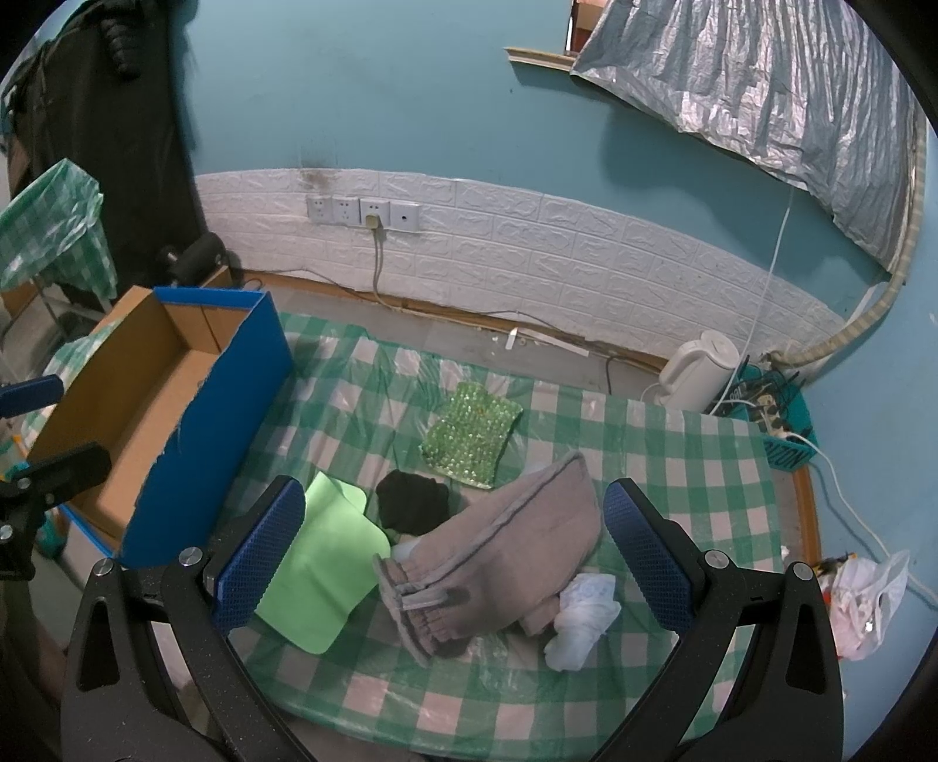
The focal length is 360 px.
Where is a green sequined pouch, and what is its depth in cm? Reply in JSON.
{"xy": [472, 434], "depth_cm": 36.9}
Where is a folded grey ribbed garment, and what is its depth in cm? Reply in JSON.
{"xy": [505, 551], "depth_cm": 24.1}
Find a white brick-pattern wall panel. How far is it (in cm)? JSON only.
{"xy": [587, 282], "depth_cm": 84.3}
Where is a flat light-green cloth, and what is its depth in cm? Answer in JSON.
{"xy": [320, 563], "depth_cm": 27.4}
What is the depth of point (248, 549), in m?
0.07
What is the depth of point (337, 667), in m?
0.22
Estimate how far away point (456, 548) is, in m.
0.24
